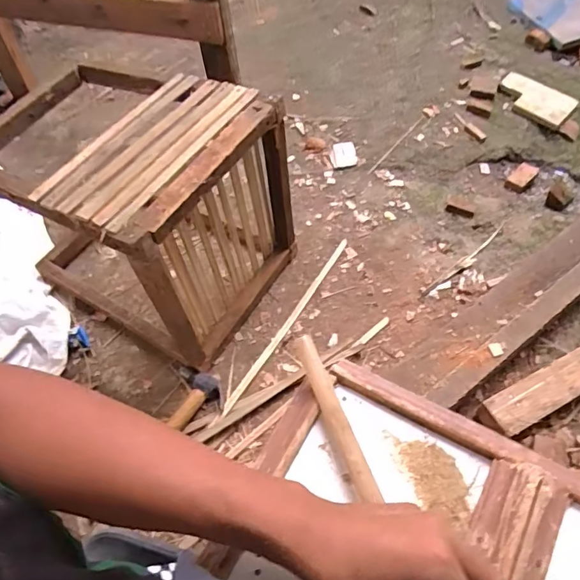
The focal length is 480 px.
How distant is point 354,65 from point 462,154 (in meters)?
0.40

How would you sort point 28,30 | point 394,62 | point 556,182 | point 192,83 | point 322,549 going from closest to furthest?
point 322,549, point 192,83, point 556,182, point 394,62, point 28,30

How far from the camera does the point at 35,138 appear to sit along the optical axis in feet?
3.85

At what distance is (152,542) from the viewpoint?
58.6 centimetres

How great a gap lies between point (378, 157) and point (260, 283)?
424 millimetres

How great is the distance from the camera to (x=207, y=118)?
650 millimetres

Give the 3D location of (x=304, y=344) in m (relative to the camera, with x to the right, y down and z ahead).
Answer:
(0.013, 0.050, 0.421)

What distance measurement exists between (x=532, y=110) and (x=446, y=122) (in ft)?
0.67

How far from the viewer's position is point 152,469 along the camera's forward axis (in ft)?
0.98

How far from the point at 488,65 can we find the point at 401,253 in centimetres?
66.7

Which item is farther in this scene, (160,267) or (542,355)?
(542,355)

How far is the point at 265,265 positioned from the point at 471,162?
0.53 m

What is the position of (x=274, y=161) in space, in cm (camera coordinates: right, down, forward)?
(-2.1, -18.6, 73.5)

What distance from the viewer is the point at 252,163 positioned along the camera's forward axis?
2.393 ft

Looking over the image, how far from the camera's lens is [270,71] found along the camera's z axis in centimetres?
125.2

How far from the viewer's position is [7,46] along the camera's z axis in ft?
3.84

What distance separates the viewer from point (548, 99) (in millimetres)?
1125

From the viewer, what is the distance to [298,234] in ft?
3.02

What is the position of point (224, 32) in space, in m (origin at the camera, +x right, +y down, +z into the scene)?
(-0.120, -0.475, 0.960)

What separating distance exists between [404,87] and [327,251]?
536mm

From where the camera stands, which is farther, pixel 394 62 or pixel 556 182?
pixel 394 62

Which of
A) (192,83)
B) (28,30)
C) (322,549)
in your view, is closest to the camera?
(322,549)

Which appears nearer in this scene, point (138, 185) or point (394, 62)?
point (138, 185)
